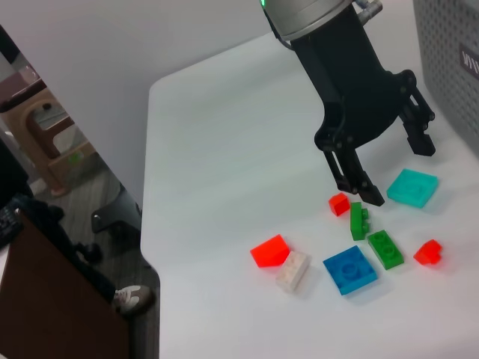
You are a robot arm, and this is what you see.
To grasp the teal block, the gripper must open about 3.5 cm.
